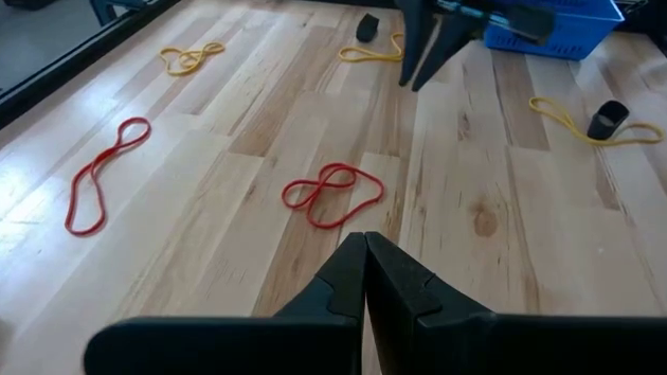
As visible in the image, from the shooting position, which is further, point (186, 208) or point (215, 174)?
point (215, 174)

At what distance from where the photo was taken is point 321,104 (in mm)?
377

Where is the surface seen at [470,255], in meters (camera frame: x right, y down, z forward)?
(0.101, 0.050, 0.251)

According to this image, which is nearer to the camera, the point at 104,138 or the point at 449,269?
the point at 449,269

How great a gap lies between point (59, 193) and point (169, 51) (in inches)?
9.86

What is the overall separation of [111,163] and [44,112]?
0.13 meters

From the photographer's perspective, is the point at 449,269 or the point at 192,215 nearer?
the point at 449,269

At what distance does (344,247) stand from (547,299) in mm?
206

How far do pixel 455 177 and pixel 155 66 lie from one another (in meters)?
0.38

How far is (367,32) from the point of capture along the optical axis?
0.47 metres

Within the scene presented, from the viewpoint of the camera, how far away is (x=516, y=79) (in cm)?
41.1

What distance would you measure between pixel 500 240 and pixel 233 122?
0.27 m

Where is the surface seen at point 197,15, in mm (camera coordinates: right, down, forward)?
(-211, -267, 532)

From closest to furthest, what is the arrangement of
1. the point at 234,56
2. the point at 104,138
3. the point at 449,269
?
1. the point at 449,269
2. the point at 104,138
3. the point at 234,56

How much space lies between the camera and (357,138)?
33.9 centimetres

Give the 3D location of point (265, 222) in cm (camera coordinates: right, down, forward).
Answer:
(-5.4, 2.8, 27.1)

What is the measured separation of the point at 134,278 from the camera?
0.24m

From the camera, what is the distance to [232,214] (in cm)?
27.6

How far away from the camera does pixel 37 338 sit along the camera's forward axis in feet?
0.69

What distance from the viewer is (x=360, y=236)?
0.332 feet

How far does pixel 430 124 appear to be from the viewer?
0.35 meters

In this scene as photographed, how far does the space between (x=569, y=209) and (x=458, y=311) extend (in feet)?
0.92

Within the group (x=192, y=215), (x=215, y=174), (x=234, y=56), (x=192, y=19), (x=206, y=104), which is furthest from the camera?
(x=192, y=19)
